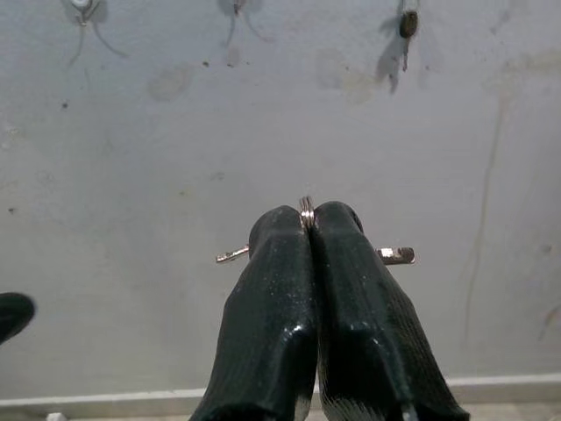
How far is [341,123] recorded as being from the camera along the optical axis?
574 millimetres

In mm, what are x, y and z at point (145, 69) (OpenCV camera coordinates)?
(-211, -212, 552)

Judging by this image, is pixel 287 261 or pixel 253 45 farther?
pixel 253 45

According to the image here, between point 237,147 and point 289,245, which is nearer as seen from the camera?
point 289,245

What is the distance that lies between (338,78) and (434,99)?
152 millimetres

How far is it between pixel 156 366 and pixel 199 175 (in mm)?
507

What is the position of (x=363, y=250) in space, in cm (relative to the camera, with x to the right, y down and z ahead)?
(1.7, 0.9, 7.1)

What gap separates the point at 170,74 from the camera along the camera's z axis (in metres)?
0.553

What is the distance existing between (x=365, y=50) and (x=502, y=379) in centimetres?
81.2

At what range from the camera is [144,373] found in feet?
2.793

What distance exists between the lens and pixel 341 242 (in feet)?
0.240

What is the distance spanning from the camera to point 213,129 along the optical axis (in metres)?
0.590

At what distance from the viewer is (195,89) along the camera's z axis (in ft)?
1.843

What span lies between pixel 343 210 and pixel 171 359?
86.0 cm

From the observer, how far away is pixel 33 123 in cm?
60.0

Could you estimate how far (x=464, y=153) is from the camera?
572 millimetres

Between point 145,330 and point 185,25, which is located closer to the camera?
point 185,25

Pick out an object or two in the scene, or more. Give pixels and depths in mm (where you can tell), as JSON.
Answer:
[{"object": "hooks", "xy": [408, 21], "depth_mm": 483}, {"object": "key ring", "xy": [305, 206]}]
